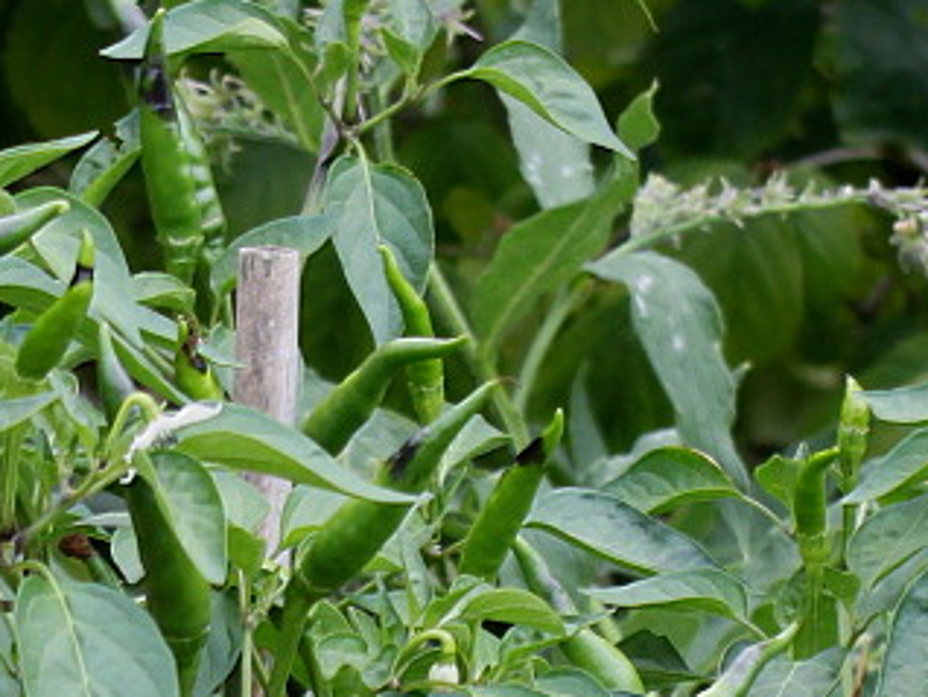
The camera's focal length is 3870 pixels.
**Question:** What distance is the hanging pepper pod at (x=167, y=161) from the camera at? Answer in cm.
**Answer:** Its depth is about 74.9 cm.

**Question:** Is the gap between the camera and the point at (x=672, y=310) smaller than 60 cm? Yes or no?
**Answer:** no

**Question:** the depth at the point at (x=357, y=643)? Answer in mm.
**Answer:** 762 mm.

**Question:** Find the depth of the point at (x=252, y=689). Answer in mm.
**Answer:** Depth: 731 mm.

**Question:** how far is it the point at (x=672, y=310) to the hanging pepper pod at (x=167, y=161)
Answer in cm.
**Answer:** 31.9 cm or so.

